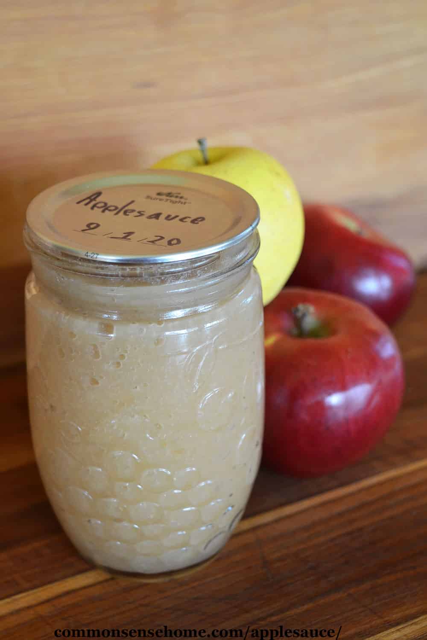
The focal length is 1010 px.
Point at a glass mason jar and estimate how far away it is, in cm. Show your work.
Location: (146, 363)
Opposite edges: (139, 174), (152, 577)
Size in pixels = sqrt((152 - 139)^2 + (577 - 174)^2) = 403 px
True size ≈ 11.7 cm
Distance from the camera = focal length * true size / size in pixels = 1010 * 11.7 / 403 = 29.3 cm
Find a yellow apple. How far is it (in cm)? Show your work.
Location: (267, 198)
Opposite edges: (199, 143), (296, 260)
Size in pixels = sqrt((296 - 199)^2 + (260 - 143)^2) = 152 px
True size ≈ 5.4 cm
Distance from the camera = focal length * true size / size in pixels = 1010 * 5.4 / 152 = 35.9 cm
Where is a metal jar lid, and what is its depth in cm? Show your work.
Location: (141, 217)
Opposite edges: (26, 219), (258, 213)
Size in pixels = sqrt((258 - 26)^2 + (219 - 213)^2) = 232 px
True size ≈ 6.7 cm
Distance from the camera = focal length * true size / size in pixels = 1010 * 6.7 / 232 = 29.2 cm
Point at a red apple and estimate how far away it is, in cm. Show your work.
Location: (326, 382)
Opposite edges: (320, 474), (331, 294)
Size in pixels = sqrt((331 - 320)^2 + (474 - 294)^2) = 180 px
True size ≈ 6.4 cm
Distance from the camera = focal length * true size / size in pixels = 1010 * 6.4 / 180 = 35.9 cm
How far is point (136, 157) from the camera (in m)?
0.418
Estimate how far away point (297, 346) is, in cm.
36.1
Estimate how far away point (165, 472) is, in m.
0.297
